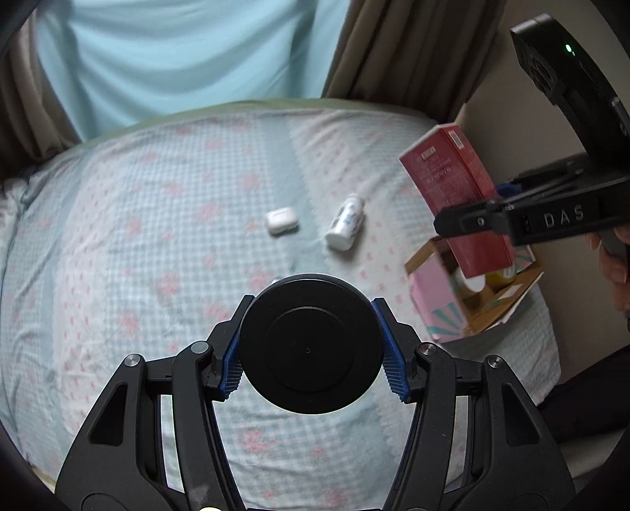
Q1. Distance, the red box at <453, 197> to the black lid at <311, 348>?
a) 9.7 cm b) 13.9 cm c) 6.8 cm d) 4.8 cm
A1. b

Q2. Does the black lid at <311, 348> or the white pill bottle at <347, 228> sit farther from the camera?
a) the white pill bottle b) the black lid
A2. a

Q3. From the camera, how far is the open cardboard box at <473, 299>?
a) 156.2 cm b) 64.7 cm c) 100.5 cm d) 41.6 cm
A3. d

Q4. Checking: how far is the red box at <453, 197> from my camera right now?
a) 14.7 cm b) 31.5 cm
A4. a

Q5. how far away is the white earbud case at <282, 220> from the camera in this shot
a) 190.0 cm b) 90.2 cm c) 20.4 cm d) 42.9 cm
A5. d

